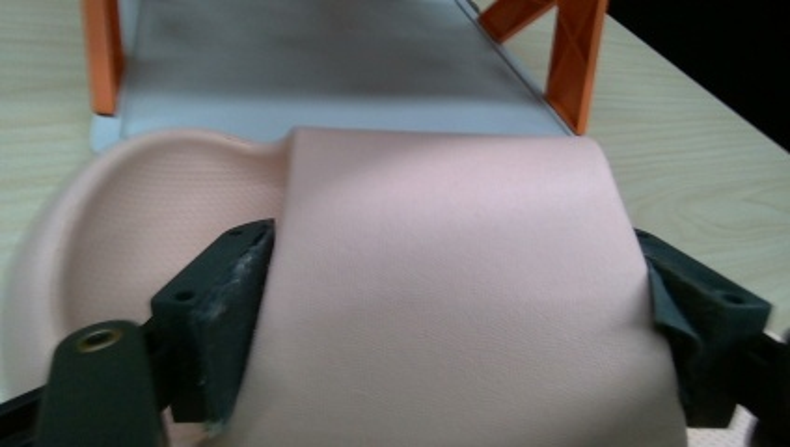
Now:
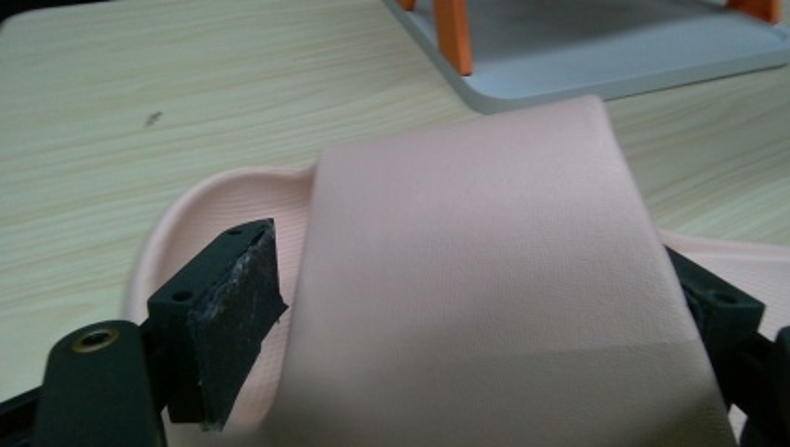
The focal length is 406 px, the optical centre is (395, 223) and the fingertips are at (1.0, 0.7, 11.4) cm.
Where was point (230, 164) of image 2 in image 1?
out of view
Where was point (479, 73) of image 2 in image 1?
[134, 117]
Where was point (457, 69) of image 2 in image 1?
[91, 103]
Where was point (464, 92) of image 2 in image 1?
[89, 139]
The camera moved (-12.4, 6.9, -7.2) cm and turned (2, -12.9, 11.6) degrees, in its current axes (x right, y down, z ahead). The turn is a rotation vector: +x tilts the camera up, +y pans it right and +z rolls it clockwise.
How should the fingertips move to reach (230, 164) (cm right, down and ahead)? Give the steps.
In image 1: out of view, so can't triangulate
Depth ≈ 20.4 cm
Right of the camera = (x - centre x) · depth / focal length = (230 - 395) · 20.4 / 406 = -8.3 cm
Down from the camera = (y - centre y) · depth / focal length = (164 - 223) · 20.4 / 406 = -3.0 cm
From the fingertips = (right, down, depth) - fingertips = (-8.3, -3.0, 20.4) - (1.0, 0.7, 11.4) = (-9.3, -3.7, 9.0) cm
Would closing now pinch that exact spot? no
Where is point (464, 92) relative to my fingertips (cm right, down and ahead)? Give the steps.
In image 1: (89, 139)
Lens distortion: small
With the camera's turn undone = (89, 139) rotated by (-2, 12.9, -11.6) degrees = (206, 210)
Parallax in x = 206 - 464 = -258 px
Pixels from centre = 206 - 395 = -189 px
Depth = (focal length · move right - pixels from centre · move ahead) / parallax = (406 · (-12.4) - (-189) · (-7.2)) / (-258) = (-5034.4 - 1360.8) / (-258) = -6395.2 / (-258) = 24.8 cm
Right of the camera = (x - centre x) · depth / focal length = (464 - 395) · 24.8 / 406 = 4.2 cm
Down from the camera = (y - centre y) · depth / focal length = (92 - 223) · 24.8 / 406 = -8.0 cm
From the fingertips = (right, down, depth) - fingertips = (4.2, -8.0, 24.8) - (1.0, 0.7, 11.4) = (3.2, -8.7, 13.4) cm
Would closing now pinch that exact spot? no
